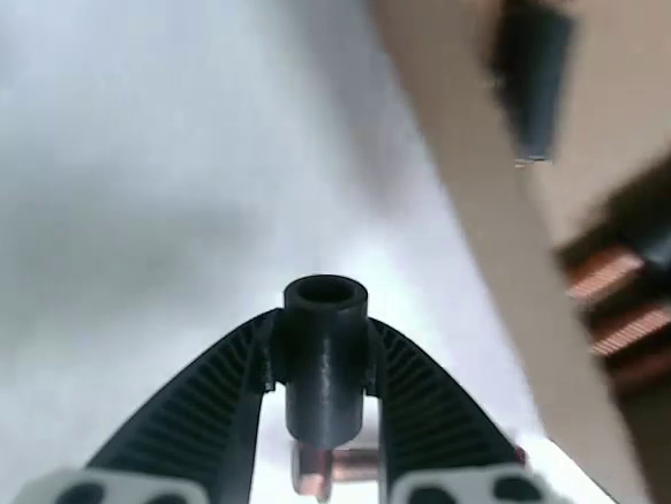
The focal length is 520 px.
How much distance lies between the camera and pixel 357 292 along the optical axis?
0.128 meters

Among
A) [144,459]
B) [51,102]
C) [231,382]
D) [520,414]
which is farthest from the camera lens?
[520,414]

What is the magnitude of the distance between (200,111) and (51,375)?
8.9cm

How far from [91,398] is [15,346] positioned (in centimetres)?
2.6

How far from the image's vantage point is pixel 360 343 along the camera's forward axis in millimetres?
126

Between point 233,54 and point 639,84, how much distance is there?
0.123 meters

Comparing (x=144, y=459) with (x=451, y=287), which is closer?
(x=144, y=459)

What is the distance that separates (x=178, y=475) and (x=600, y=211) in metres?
0.147

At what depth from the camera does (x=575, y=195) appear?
0.166 meters

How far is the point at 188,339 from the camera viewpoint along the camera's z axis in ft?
0.519

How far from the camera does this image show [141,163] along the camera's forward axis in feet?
0.475

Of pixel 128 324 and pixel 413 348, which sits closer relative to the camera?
pixel 413 348

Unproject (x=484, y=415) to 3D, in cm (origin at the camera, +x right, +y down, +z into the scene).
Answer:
(2.8, 3.0, 9.6)

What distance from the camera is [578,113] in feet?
0.525

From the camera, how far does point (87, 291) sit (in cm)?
15.1

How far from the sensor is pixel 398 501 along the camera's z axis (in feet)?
0.249

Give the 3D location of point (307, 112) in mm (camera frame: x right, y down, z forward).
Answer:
(-8, -40, 148)

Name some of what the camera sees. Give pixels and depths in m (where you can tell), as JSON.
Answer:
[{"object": "black cylindrical plastic sleeve", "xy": [328, 377], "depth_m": 0.125}, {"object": "copper-coloured metal bolt", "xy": [329, 469]}]
